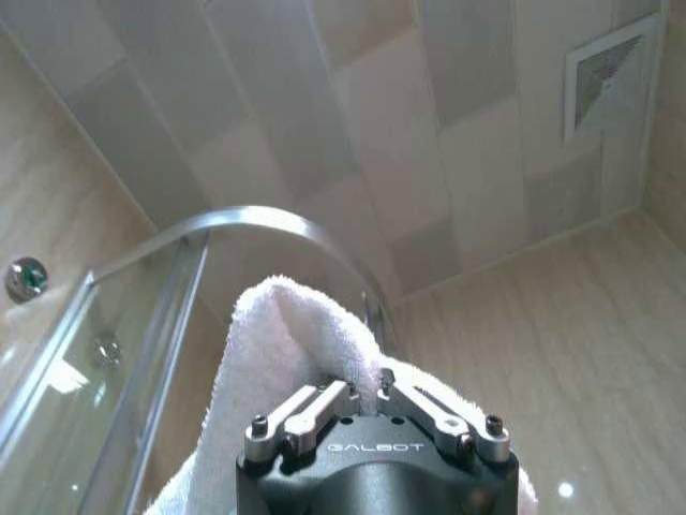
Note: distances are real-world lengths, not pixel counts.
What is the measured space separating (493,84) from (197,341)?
140.9cm

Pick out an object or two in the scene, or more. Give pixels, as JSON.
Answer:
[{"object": "towel", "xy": [281, 350]}]

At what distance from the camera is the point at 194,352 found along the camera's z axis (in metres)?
1.51

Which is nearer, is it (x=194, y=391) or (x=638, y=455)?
(x=638, y=455)

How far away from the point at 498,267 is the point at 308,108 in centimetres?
99.5

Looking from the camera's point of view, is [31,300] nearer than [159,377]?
No

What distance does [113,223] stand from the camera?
1268mm

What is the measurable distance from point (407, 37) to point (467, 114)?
306 mm

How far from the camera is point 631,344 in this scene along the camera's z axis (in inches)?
47.84

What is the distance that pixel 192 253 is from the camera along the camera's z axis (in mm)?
998

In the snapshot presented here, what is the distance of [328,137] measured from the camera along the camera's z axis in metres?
1.27

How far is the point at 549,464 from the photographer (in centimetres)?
113.0

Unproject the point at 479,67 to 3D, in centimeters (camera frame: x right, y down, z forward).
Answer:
(44.5, -49.3, 116.3)

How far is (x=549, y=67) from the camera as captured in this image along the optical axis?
117.0cm

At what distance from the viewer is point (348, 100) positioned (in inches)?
47.53

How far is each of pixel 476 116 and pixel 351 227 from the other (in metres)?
0.57

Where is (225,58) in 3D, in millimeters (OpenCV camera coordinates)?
(-394, -502, 1134)

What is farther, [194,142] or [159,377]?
[194,142]
